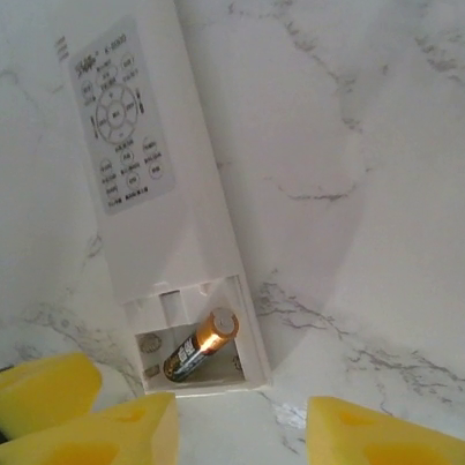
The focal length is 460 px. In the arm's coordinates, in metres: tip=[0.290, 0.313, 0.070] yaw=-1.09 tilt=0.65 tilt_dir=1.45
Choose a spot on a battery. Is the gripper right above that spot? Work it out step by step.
Battery: pixel (215, 332)
Where the gripper would land: (343, 344)
Error right in the picture ≈ -0.034 m
Error up in the picture ≈ 0.003 m
Picture right, in the arm's axes = (cos(yaw), sin(yaw)) = (cos(-1.09), sin(-1.09)) = (0.462, -0.887)
Picture up, in the arm's axes = (-sin(yaw), cos(yaw)) = (0.887, 0.462)
Move = error right × picture right + error up × picture up = -0.034 × (0.462, -0.887) + 0.003 × (0.887, 0.462) = (-0.013, 0.032) m
Target = tip + move = (0.290, 0.313) + (-0.013, 0.032) = (0.277, 0.345) m
Distance to move = √((-0.013)² + 0.032²) = 0.035 m
Lined up (within 0.02 m)? 0.035 ≥ 0.02, so no
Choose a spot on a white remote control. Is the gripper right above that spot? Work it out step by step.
White remote control: pixel (172, 254)
Where the gripper would land: (343, 344)
Error right in the picture ≈ -0.052 m
Error up in the picture ≈ 0.027 m
Picture right, in the arm's axes = (cos(yaw), sin(yaw)) = (cos(-1.09), sin(-1.09)) = (0.462, -0.887)
Picture up, in the arm's axes = (-sin(yaw), cos(yaw)) = (0.887, 0.462)
Move = error right × picture right + error up × picture up = -0.052 × (0.462, -0.887) + 0.027 × (0.887, 0.462) = (0.000, 0.059) m
Target = tip + move = (0.290, 0.313) + (0.000, 0.059) = (0.290, 0.372) m
Distance to move = √(0.000² + 0.059²) = 0.059 m
Lined up (within 0.02 m)? 0.059 ≥ 0.02, so no
